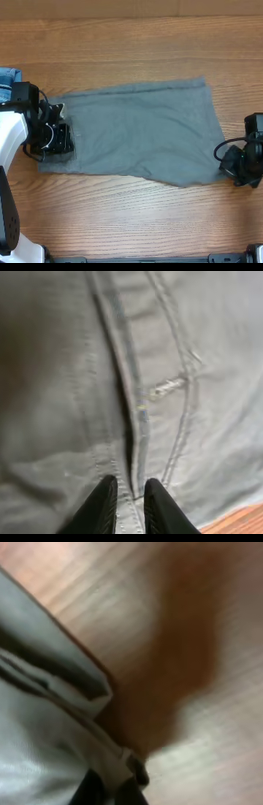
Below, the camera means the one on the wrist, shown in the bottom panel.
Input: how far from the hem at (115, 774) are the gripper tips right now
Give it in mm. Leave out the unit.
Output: 11
